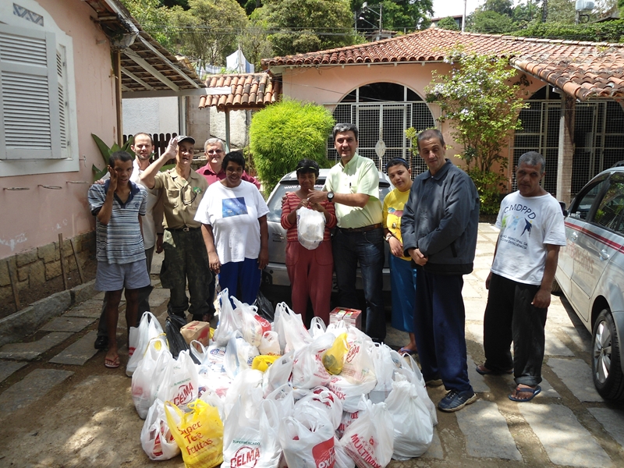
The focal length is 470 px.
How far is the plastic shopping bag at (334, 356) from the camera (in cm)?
293.9
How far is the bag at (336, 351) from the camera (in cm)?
293.9
